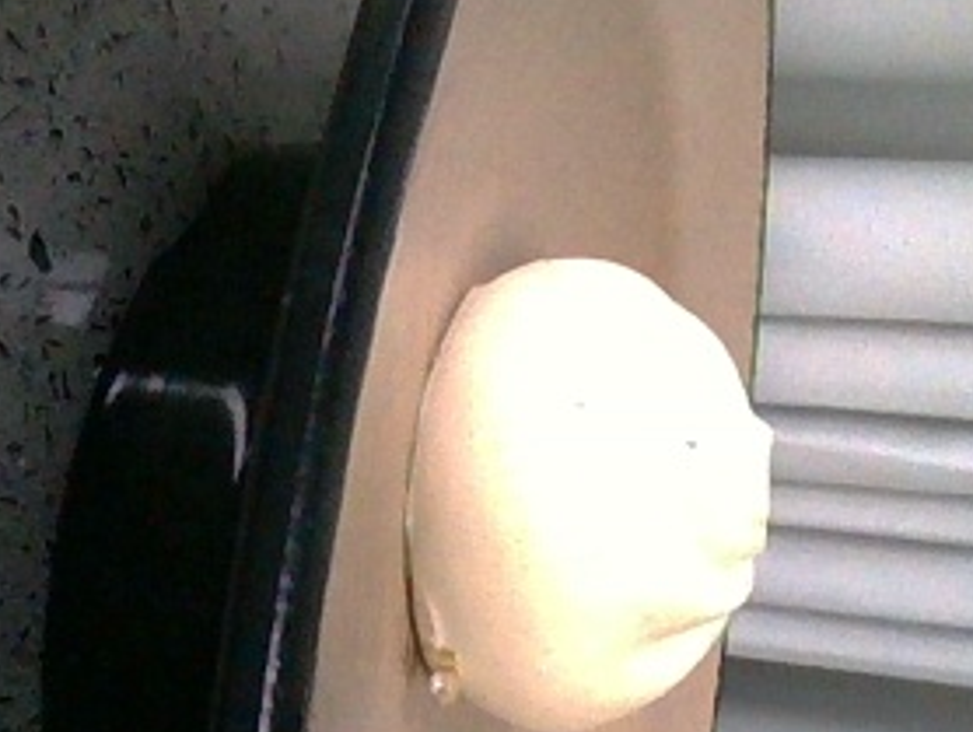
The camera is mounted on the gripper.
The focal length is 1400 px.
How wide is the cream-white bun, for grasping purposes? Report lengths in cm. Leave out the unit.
4.1
